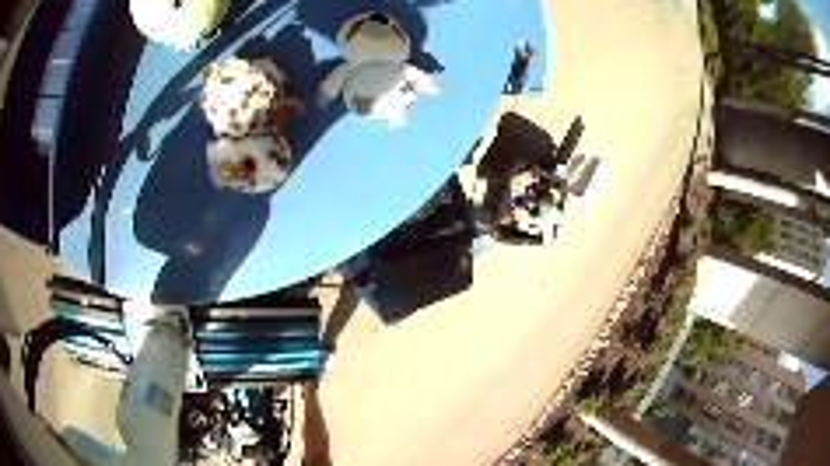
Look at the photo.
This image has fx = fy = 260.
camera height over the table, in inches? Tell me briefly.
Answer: The camera is 14.9 inches above the table.
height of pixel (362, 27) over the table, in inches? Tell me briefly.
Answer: Measured up from the table, pixel (362, 27) is at 2.5 inches.
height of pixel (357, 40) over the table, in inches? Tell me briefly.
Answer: Relative to the table, the height of pixel (357, 40) is 2.3 inches.
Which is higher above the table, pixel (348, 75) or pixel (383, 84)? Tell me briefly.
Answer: Of pixel (348, 75) and pixel (383, 84), pixel (383, 84) is higher.
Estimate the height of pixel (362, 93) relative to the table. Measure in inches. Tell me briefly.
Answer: Measured up from the table, pixel (362, 93) is at 2.1 inches.
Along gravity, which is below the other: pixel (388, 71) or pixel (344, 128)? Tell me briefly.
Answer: The one that's lower is pixel (344, 128).
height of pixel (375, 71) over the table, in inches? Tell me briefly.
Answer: Measured up from the table, pixel (375, 71) is at 2.3 inches.
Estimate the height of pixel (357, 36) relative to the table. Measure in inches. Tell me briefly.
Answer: Relative to the table, the height of pixel (357, 36) is 2.4 inches.
